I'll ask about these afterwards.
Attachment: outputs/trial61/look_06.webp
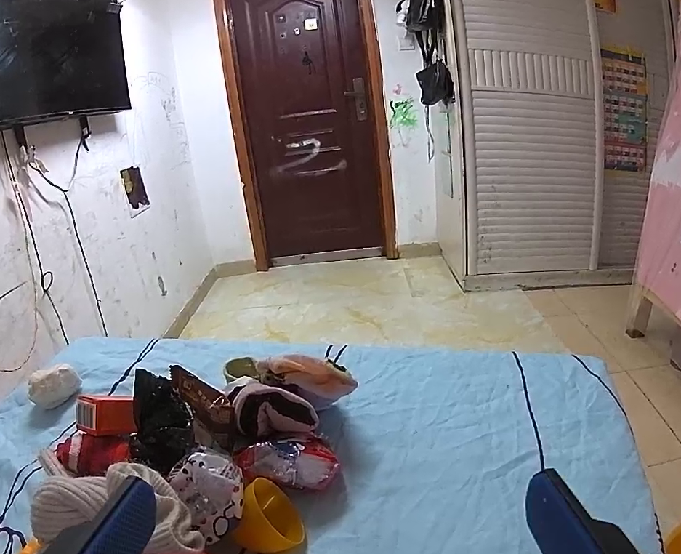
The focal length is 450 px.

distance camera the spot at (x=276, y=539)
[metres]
~0.20 m
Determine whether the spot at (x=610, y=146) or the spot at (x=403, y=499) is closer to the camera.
the spot at (x=403, y=499)
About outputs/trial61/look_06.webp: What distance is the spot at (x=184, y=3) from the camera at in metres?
~2.20 m
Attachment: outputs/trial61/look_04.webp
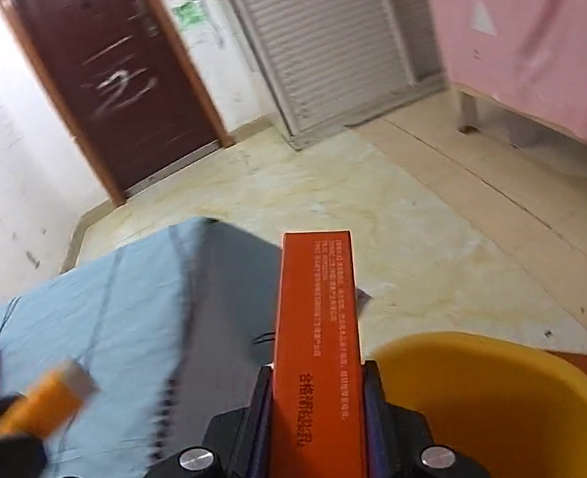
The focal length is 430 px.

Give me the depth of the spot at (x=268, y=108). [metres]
~2.39 m
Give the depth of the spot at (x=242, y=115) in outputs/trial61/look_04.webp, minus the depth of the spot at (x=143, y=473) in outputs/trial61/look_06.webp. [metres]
2.50 m
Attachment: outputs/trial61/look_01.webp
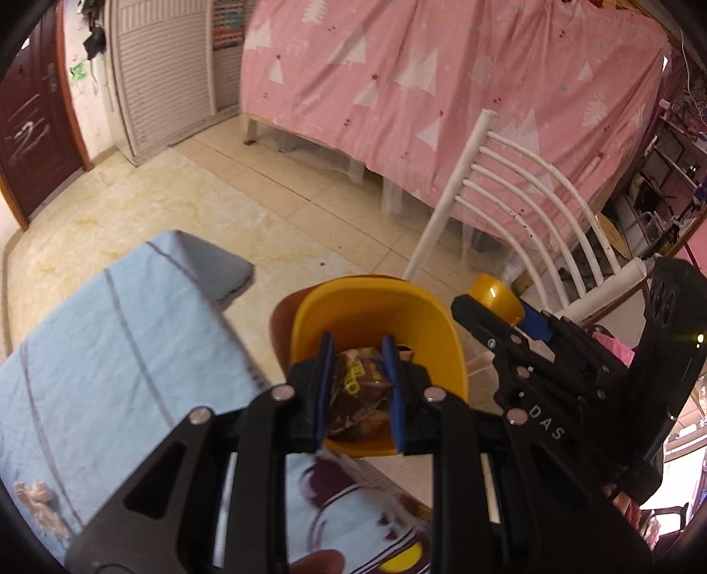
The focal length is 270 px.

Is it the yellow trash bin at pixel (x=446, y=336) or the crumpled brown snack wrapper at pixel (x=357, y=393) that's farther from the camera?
the yellow trash bin
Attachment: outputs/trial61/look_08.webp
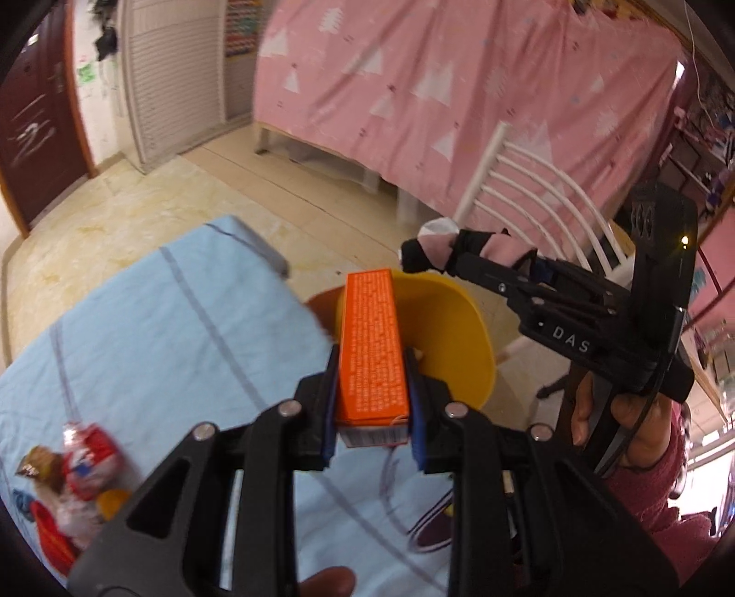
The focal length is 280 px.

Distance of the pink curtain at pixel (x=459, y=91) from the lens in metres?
~0.93 m
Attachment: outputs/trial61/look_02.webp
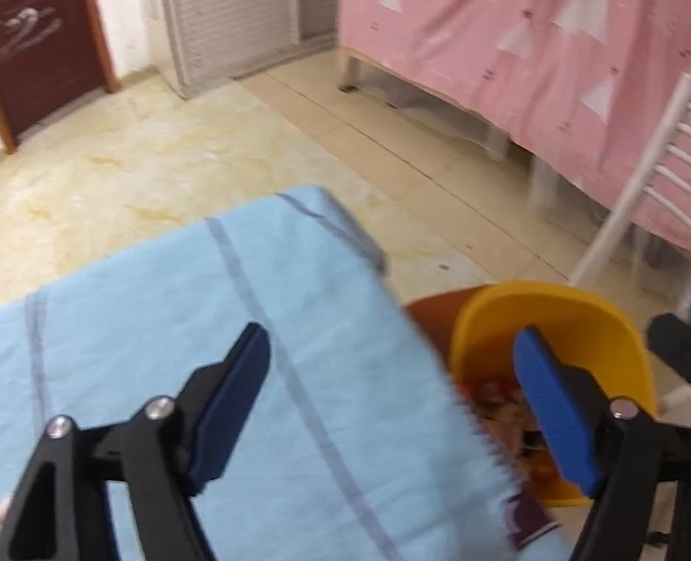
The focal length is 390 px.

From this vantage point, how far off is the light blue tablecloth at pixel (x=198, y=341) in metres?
~0.21 m
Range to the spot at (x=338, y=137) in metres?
~1.55 m
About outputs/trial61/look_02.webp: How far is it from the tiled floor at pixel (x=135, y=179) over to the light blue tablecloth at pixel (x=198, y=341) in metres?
~1.54 m
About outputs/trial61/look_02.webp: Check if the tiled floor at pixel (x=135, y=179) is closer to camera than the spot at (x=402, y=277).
no
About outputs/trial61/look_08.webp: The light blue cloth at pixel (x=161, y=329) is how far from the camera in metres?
~0.18 m
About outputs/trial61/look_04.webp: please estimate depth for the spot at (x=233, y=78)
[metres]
~2.54 m
